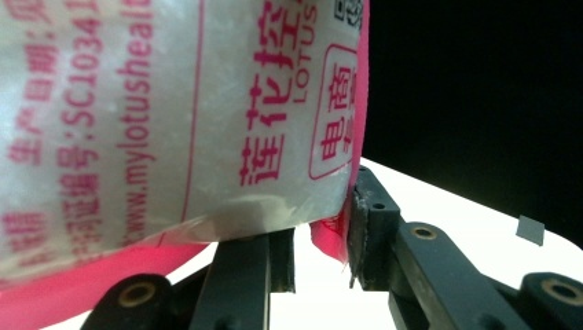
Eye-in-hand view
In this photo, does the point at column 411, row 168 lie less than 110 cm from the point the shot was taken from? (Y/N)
Y
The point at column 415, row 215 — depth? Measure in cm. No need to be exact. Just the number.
28
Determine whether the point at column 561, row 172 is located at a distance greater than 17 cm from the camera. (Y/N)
Y
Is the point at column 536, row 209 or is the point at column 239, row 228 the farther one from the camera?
point at column 536, row 209
